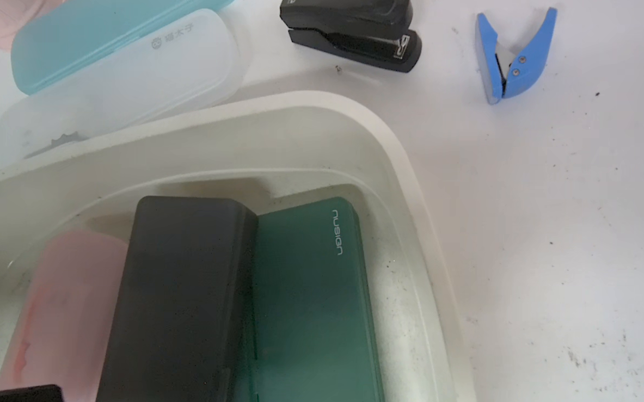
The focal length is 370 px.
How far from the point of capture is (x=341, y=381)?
0.206 metres

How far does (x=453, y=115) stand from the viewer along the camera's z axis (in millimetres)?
254

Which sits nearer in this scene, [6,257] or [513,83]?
[513,83]

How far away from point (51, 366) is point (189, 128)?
0.169m

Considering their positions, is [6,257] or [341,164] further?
[6,257]

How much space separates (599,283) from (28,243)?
40.7cm

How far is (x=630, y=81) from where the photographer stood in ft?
0.730

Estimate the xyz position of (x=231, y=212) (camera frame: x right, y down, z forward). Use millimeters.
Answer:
(-52, 8, 231)

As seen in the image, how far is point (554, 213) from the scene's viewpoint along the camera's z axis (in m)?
0.215

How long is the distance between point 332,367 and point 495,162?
162 millimetres

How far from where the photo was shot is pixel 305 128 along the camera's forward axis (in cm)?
21.7

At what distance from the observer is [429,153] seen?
0.825 ft

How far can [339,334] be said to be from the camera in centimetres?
21.4

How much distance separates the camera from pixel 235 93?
32.0cm

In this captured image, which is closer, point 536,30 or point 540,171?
point 540,171

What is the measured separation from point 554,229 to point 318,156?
156mm

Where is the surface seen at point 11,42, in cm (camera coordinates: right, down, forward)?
(-29.5, -14.0, 41.2)

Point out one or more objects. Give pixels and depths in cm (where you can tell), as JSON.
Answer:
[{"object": "black stapler", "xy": [351, 24], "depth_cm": 26.0}, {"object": "green pencil case", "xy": [320, 356], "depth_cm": 21.4}, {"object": "clear case", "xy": [122, 84]}, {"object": "black pencil case", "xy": [184, 298], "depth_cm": 22.3}, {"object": "blue clip", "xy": [513, 62], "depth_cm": 22.8}]
